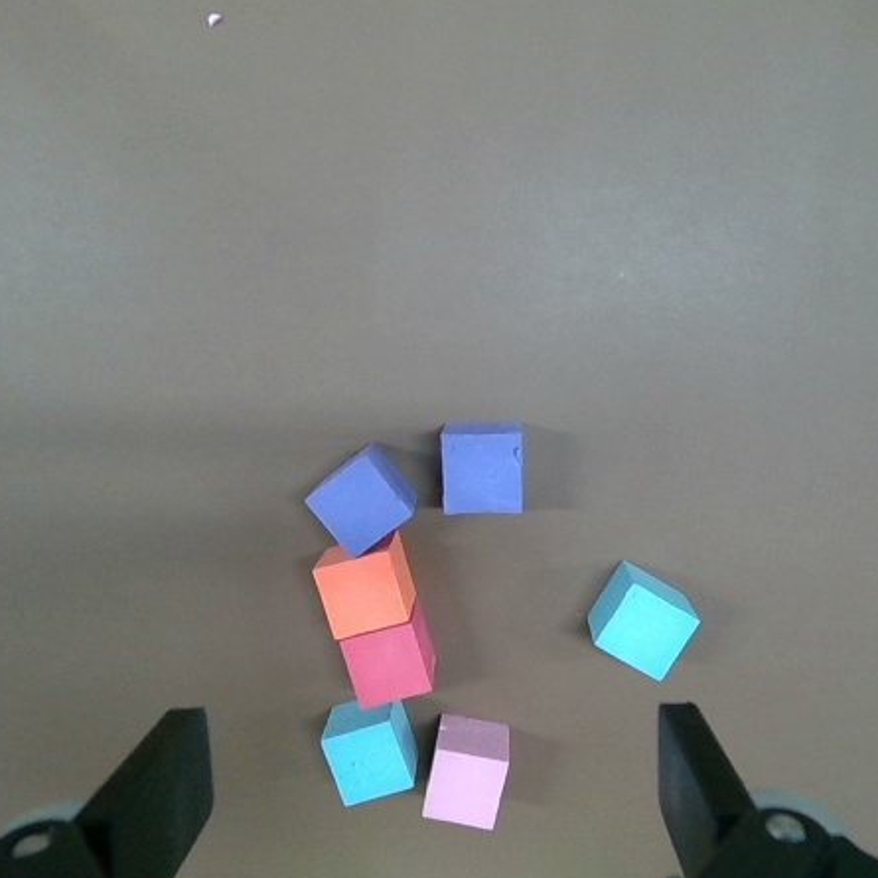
What is the distance between the camera and the purple cube at (484, 454)?

563 millimetres

What forward distance along the gripper's axis separates the fingertips from the orange block at (365, 590)?

410 millimetres

If the jaws kept going straight ahead, would they pass within 28 millimetres of the purple cube at (484, 454)?

yes

How far in front of the end effector tip, along its axis, is the purple block at (365, 498)?

402 millimetres

Where is the purple block at (365, 498) left-right relative to the gripper fingers, and how far?

74 millimetres to the left

From the wrist camera view, is the orange block at (365, 590) on the gripper's left side?

yes

